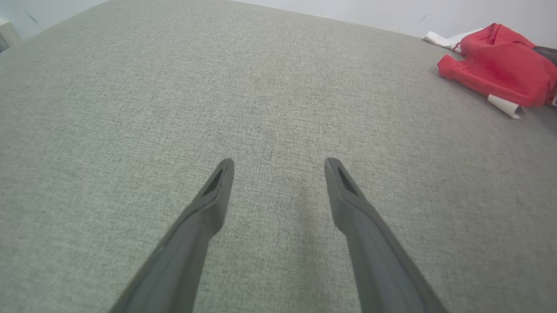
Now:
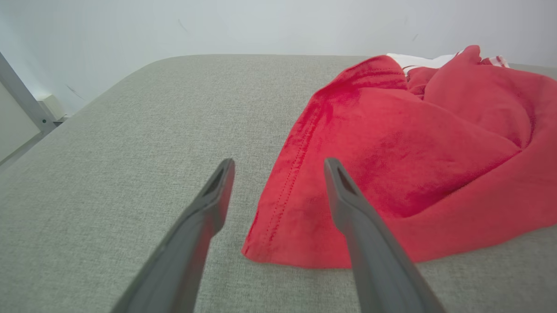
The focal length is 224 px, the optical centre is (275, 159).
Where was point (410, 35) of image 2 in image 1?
[419, 14]
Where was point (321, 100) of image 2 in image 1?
moved
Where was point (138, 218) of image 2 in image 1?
[76, 175]
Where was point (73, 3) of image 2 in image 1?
out of view
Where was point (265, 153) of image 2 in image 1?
[246, 114]
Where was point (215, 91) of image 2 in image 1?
[195, 34]
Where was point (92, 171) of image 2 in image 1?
[26, 110]
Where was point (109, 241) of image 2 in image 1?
[35, 199]
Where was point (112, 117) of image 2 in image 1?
[63, 48]
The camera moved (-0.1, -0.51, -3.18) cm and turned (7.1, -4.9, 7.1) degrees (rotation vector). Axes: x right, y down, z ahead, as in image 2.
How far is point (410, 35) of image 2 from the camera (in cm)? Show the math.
Same point in image 1: (419, 14)
Lens distortion: small
With the camera's turn undone = (419, 14) rotated by (-7.1, 4.9, -7.1) degrees = (418, 27)
Parallax in x = 418 - 410 = 8 px, too small to triangulate
Estimated depth ≈ 52.5 cm
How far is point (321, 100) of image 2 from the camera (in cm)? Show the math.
Same point in image 1: it moved, so can't triangulate
Estimated depth ≈ 19.4 cm
